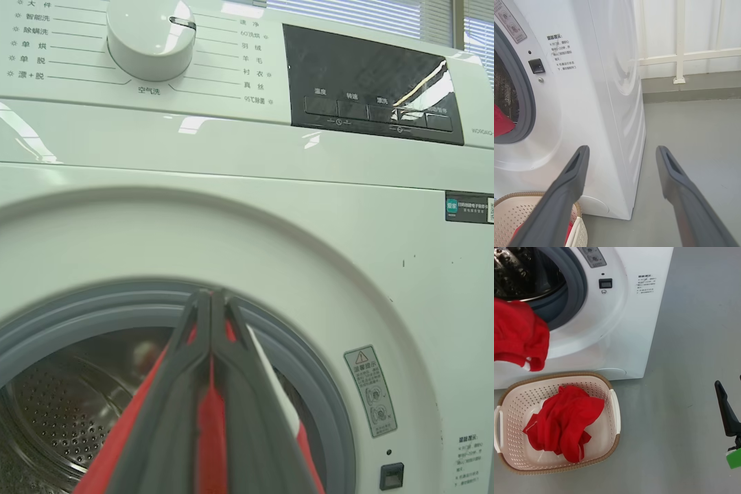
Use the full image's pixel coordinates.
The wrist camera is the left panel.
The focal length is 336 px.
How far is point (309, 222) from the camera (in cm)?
22.0
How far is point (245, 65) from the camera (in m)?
0.216
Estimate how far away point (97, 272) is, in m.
0.195
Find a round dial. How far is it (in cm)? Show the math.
Location: (151, 38)
Opposite edges: (107, 40), (195, 40)
Size in pixels = 195 - 107 = 88 px
Physical size ≈ 5.2 cm
Distance from the camera = focal length * physical size / size in pixels = 336 * 5.2 / 88 = 19.9 cm
